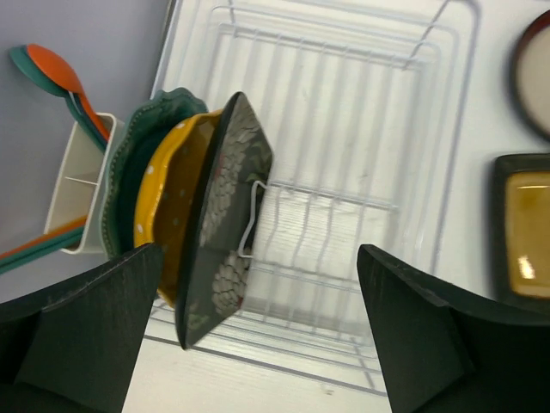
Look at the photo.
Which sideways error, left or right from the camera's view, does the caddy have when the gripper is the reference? Left
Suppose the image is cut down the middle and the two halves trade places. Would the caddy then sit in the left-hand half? No
